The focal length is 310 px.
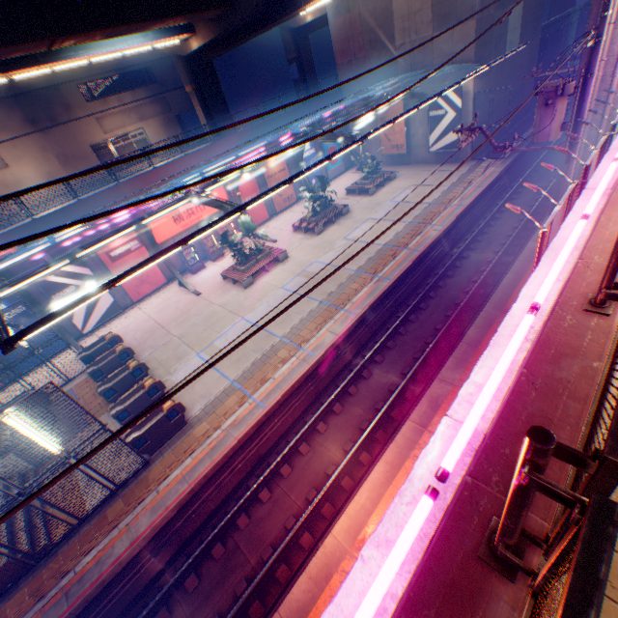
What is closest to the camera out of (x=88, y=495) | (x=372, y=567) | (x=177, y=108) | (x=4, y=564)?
(x=372, y=567)

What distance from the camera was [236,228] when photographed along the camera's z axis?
24.5m

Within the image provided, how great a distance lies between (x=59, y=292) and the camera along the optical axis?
1842 centimetres

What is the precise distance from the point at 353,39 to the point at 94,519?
117 ft

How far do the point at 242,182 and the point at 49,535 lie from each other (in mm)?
23149

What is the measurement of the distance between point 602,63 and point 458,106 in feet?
43.1

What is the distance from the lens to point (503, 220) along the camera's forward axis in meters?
20.0

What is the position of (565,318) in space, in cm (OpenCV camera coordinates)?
(251, 9, 302)

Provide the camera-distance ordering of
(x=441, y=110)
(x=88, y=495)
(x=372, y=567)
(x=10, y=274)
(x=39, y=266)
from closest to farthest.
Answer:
(x=372, y=567)
(x=88, y=495)
(x=10, y=274)
(x=39, y=266)
(x=441, y=110)

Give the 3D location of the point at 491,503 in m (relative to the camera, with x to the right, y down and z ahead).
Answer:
(1.22, 1.29, 2.05)

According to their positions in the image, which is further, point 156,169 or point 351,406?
point 156,169

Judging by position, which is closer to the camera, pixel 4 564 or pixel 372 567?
pixel 372 567

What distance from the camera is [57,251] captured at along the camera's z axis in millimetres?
17922

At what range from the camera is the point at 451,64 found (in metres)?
22.7

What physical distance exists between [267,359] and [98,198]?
14.8 m

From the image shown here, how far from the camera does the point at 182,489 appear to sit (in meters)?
10.3

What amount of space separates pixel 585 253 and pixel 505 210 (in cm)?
2064

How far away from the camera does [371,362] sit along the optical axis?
13906mm

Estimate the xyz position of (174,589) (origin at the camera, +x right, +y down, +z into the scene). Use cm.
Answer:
(-404, 840, 926)

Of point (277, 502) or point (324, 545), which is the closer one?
point (324, 545)

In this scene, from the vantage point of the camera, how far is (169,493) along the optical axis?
10328 millimetres

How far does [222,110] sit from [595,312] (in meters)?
36.4

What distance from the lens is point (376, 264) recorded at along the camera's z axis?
1772 cm
